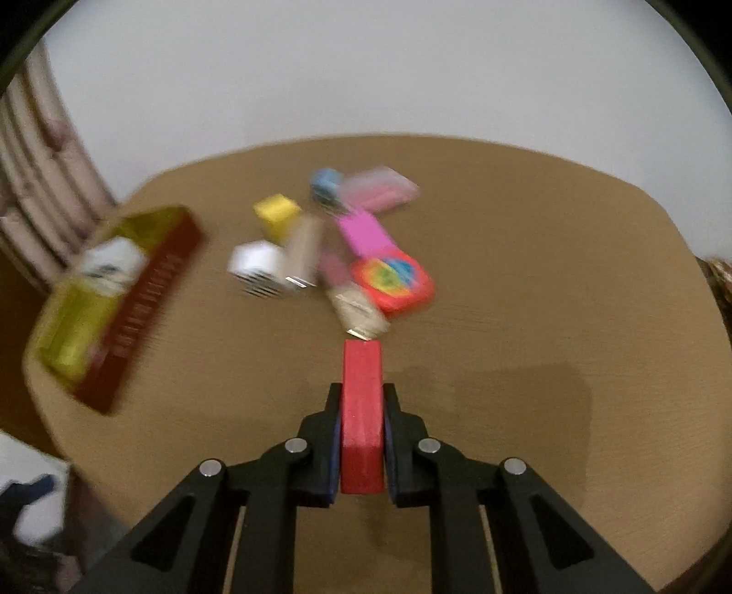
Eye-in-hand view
When a scanner sweeps this picture from top to bottom, does it reach the yellow cube located at 275,211 later than the red block located at 362,400?
no
If the yellow cube located at 275,211 and the red block located at 362,400 were towed in a line straight toward the camera, would the yellow cube located at 275,211 be in front?
no
